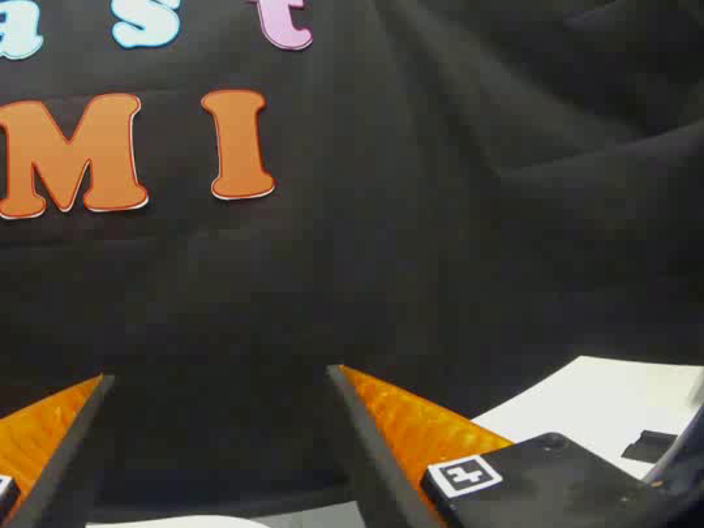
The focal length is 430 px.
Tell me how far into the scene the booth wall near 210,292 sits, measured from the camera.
It's 104.4 centimeters away.
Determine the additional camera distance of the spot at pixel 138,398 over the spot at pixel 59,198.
About 14.0 centimeters further away.
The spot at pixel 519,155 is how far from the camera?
Its depth is about 116.7 centimeters.
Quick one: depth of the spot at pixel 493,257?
That's 125.3 centimeters.
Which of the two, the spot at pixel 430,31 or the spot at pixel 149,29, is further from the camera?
Farther: the spot at pixel 430,31
